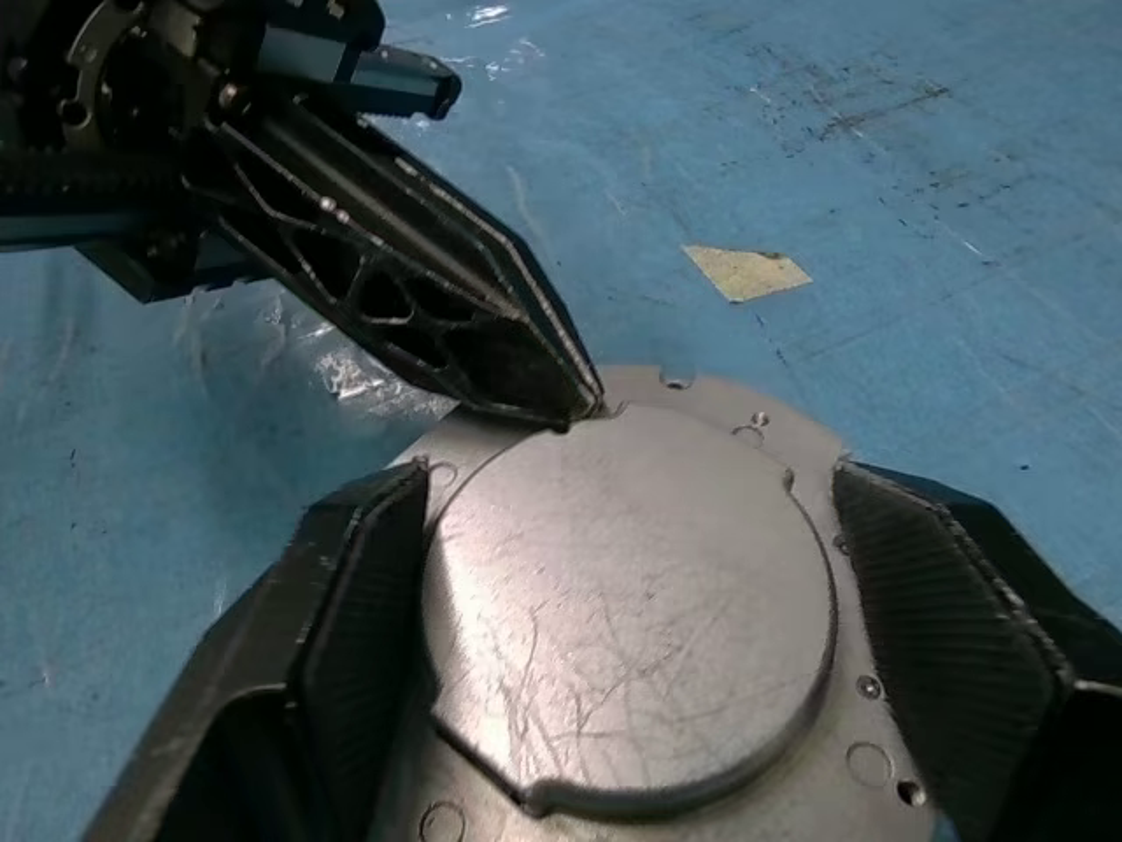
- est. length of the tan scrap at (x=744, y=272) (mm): 29
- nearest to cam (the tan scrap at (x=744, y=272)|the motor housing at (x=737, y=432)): motor housing
